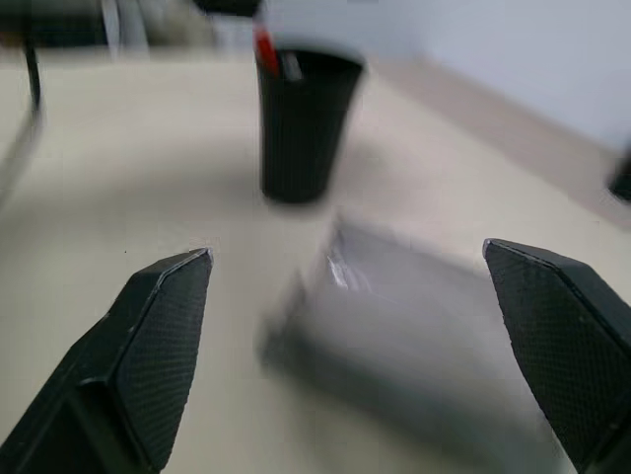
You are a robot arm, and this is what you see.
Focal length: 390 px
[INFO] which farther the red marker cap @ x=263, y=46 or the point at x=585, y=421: the red marker cap @ x=263, y=46
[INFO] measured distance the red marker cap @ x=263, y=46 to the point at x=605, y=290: 26.1 centimetres
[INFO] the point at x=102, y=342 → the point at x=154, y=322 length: 0.9 centimetres
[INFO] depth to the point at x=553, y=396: 7.2 centimetres
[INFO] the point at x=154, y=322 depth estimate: 6.7 centimetres
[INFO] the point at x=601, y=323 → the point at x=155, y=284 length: 7.6 centimetres
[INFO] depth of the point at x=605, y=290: 6.8 centimetres
